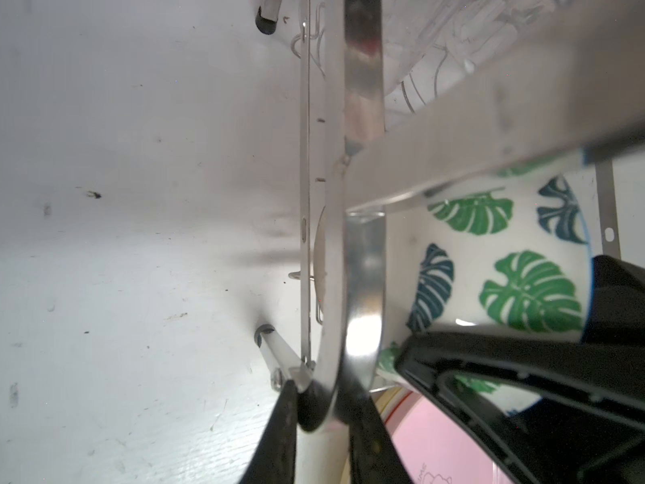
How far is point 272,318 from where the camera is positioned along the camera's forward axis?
20.6 centimetres

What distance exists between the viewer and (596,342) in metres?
0.082

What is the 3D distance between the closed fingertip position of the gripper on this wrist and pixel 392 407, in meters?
0.136

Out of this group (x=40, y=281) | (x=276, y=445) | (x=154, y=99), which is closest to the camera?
(x=276, y=445)

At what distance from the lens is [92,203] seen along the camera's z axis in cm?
16.6

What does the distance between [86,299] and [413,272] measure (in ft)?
0.616

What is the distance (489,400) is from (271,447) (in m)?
0.069

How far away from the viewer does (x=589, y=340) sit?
8.2cm

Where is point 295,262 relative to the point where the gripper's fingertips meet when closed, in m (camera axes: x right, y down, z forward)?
(-0.021, -0.034, 0.119)

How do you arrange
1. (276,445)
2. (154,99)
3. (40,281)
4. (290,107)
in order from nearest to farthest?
(276,445)
(40,281)
(154,99)
(290,107)

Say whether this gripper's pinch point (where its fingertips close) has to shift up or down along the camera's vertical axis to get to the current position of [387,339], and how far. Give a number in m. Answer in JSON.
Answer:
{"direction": "up", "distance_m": 0.018}

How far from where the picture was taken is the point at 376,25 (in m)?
0.070

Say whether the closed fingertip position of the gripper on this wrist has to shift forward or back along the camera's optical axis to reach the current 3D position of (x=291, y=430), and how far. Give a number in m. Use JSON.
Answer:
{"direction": "back", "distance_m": 0.022}

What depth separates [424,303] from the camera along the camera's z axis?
85mm

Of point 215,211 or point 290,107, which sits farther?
point 290,107

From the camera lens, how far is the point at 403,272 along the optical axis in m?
0.087

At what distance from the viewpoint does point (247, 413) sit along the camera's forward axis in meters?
0.196

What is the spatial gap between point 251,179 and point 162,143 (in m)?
0.061

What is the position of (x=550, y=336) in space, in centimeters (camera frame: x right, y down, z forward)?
(6.5, 2.5, 7.8)

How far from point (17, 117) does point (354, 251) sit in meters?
0.214

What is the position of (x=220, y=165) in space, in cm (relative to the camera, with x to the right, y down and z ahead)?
(-7.3, -5.1, 19.5)

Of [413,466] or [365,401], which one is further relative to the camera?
[413,466]

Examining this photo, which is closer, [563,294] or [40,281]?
[563,294]

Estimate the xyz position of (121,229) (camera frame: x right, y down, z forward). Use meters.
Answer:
(-0.127, -0.008, 0.171)

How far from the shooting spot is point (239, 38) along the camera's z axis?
0.669 feet

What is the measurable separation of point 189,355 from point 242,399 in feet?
0.157
